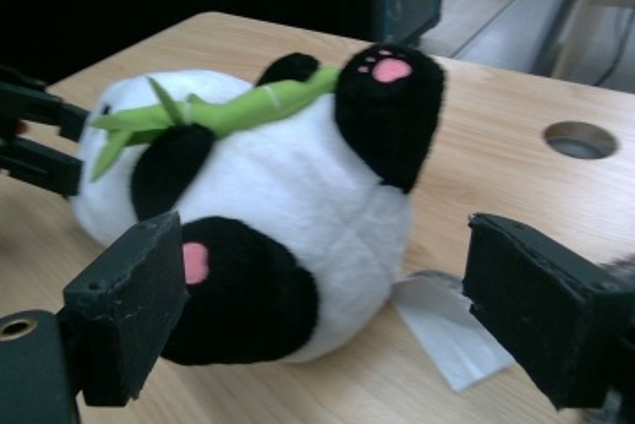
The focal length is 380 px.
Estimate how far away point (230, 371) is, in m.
0.20
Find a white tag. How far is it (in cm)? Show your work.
Position in the image: (450, 340)
Edges: (414, 273), (484, 379)
Apparent size = √((484 - 414)² + (379 - 273)²) = 127 px
True size ≈ 6.1 cm
Depth = focal length · true size / apparent size = 380 · 6.1 / 127 = 18.3 cm
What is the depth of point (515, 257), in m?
0.08
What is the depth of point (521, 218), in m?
0.25
